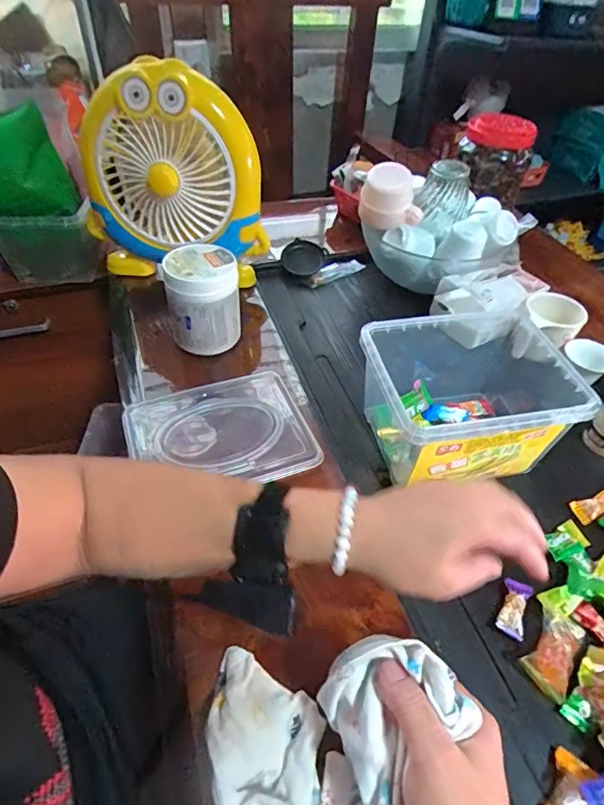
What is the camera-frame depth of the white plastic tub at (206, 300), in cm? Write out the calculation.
Edges: (201, 244), (201, 356)
Actual span across the line of sight ~ 14.1 cm
Apparent span = 356 - 244 = 112 px
Focal length ~ 470 px
Depth = focal length * actual span / apparent span = 470 * 14.1 / 112 = 59.2 cm
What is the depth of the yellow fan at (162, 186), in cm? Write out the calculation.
Edges: (151, 55), (151, 276)
Actual span across the line of sight ~ 30.5 cm
Apparent span = 276 - 55 = 221 px
Depth = focal length * actual span / apparent span = 470 * 30.5 / 221 = 64.9 cm
